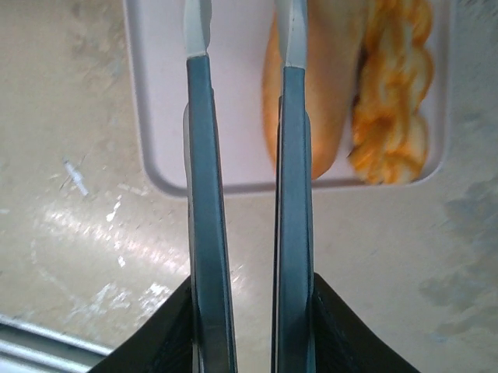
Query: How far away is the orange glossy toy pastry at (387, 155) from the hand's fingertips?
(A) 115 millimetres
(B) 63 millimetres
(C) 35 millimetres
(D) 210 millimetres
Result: D
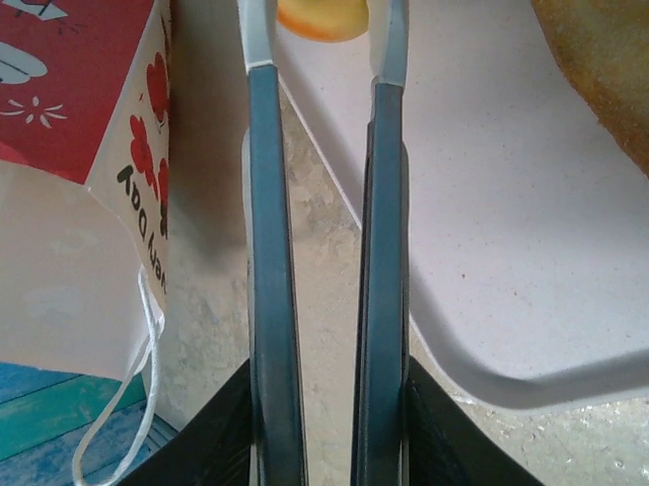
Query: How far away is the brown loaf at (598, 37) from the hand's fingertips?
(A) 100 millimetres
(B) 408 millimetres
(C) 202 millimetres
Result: A
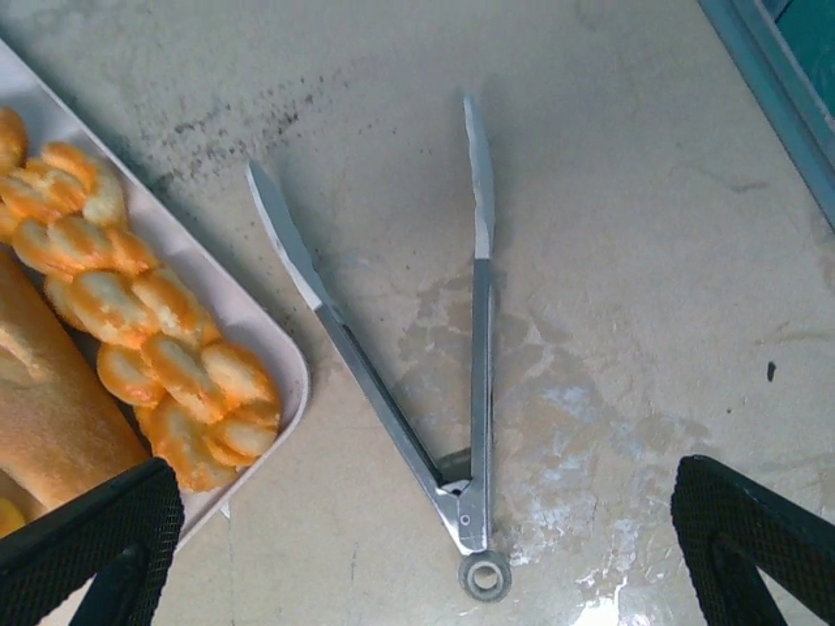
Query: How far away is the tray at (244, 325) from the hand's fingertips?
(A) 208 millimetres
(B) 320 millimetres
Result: A
